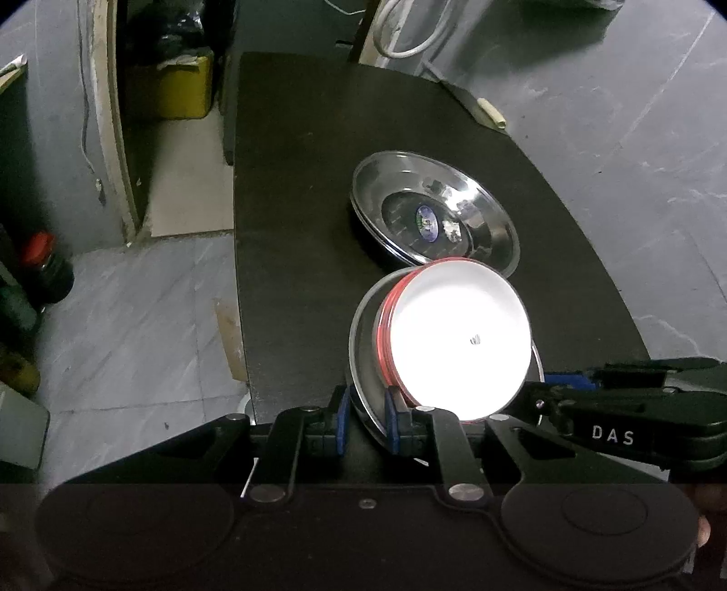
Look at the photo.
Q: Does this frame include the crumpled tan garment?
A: No
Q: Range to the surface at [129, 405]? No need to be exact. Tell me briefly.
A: Somewhere near 76 cm.
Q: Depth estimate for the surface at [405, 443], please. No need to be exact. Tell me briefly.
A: Around 10 cm.
